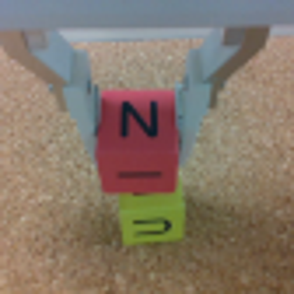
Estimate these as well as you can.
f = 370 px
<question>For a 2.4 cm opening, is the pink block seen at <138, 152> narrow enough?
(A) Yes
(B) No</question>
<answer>(B) No</answer>
